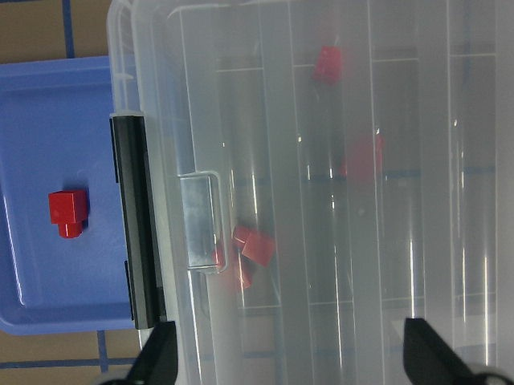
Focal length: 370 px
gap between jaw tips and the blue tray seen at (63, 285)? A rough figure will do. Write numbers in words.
Forty-three centimetres.
